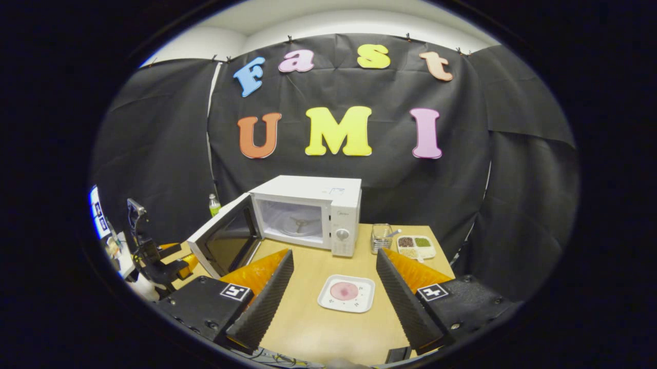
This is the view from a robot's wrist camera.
The estimated depth of the spot at pixel (207, 110) from the camera is 75.5 cm.
The spot at pixel (276, 217) sits 69.8 cm from the camera.
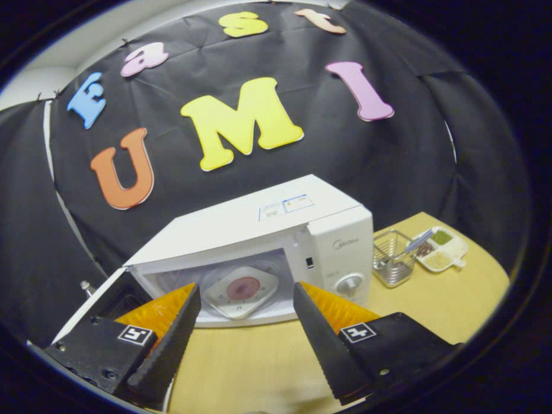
The estimated depth of the spot at pixel (331, 271) from the camera is 23.8 cm.
The spot at pixel (284, 220) sits 27.0 cm from the camera.
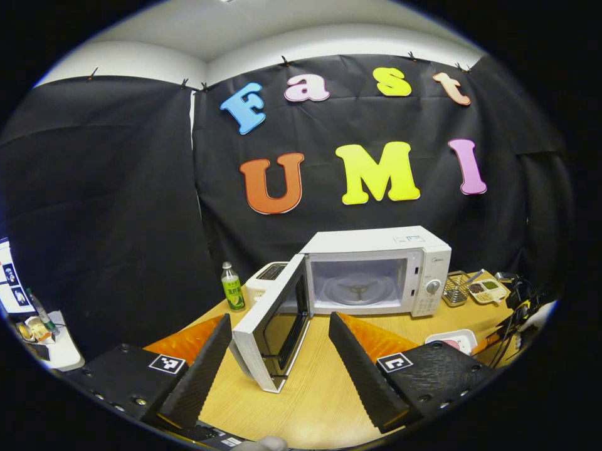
The estimated depth of the spot at pixel (151, 218) from the camera is 71.0 cm.
The spot at pixel (325, 91) sits 78.9 cm from the camera.
